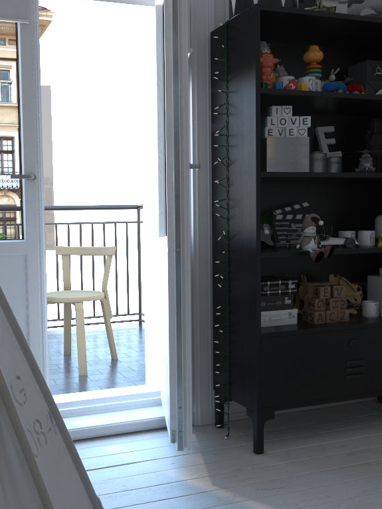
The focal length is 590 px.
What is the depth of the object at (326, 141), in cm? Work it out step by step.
Edges: (326, 126), (326, 154)
Physical size ≈ 12.5 cm
Size in pixels = 154 - 126 = 28 px
Distance = focal length × physical size / size in pixels = 590 × 12.5 / 28 = 263.4 cm
